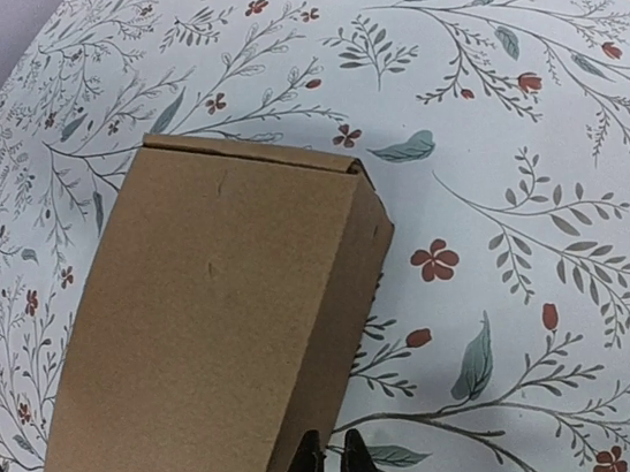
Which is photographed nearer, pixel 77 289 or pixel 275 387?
pixel 275 387

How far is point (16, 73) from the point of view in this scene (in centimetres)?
37.3

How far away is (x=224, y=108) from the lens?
203 mm

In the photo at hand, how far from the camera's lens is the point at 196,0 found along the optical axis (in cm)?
25.5

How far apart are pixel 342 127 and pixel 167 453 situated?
147 mm

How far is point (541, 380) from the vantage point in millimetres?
115

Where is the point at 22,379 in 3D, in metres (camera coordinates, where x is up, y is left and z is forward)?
(-0.097, 0.201, 0.205)

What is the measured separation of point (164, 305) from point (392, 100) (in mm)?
128

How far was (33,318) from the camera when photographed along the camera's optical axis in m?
0.215

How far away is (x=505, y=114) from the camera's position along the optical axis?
148 millimetres

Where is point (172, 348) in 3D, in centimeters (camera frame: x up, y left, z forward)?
(-3.3, 4.3, 10.9)

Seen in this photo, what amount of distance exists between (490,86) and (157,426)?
0.603 feet

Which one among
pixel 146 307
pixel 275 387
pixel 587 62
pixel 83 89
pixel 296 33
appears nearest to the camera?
pixel 275 387

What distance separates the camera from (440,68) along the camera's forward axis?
16.5 cm

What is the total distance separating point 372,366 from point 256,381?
5.6 centimetres

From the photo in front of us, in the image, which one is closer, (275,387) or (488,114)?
(275,387)

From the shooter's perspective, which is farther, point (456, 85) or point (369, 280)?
point (456, 85)

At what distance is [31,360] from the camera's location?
20.5 cm

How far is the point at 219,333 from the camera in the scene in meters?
0.105

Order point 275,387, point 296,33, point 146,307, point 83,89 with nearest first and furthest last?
point 275,387 → point 146,307 → point 296,33 → point 83,89

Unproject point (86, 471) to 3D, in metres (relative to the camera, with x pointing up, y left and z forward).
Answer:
(-0.084, 0.082, 0.107)

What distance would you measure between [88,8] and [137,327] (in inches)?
16.37

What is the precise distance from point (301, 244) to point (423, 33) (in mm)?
138
